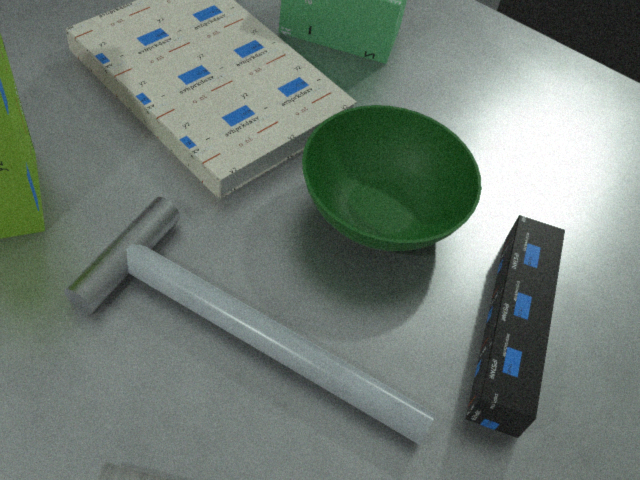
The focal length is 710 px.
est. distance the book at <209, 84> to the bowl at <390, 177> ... 19.4 centimeters.
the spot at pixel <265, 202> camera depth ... 63.9 centimeters.
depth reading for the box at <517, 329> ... 54.6 centimeters.
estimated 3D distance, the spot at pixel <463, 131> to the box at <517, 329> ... 25.2 centimeters.
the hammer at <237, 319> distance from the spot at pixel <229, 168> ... 14.9 centimeters.
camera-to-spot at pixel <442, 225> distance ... 62.2 centimeters.
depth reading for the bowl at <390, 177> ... 66.8 centimeters.
